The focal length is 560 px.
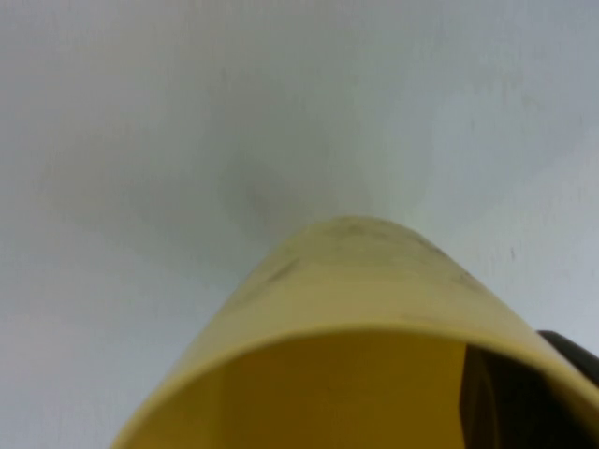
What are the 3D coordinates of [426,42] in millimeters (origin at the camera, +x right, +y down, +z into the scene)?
(39, -57, 172)

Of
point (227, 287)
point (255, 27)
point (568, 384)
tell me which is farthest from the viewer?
point (227, 287)

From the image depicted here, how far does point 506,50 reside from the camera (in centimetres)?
17.1

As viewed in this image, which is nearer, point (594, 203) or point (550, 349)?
point (550, 349)

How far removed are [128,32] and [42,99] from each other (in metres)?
0.037

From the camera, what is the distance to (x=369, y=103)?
0.586ft

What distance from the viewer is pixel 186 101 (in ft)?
0.600

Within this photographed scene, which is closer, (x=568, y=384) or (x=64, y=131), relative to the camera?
(x=568, y=384)

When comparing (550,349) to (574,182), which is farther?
(574,182)

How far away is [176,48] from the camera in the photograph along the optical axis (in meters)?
0.178

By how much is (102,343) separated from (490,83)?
0.164 m

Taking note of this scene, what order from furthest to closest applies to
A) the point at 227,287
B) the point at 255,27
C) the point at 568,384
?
the point at 227,287 > the point at 255,27 > the point at 568,384

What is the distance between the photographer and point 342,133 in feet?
0.597

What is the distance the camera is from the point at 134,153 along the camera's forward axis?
0.190m

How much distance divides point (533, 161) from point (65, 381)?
0.187 m

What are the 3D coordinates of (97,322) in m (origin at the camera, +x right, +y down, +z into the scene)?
(-0.073, 0.034, 0.211)

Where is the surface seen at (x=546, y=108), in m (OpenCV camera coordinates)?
(0.077, -0.038, 0.176)

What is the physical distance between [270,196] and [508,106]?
81 mm

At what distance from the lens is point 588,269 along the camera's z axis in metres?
0.191

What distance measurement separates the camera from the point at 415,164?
18.4 centimetres

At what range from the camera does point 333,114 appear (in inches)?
7.10

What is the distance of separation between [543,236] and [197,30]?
0.130 meters

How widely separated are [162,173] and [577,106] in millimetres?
134
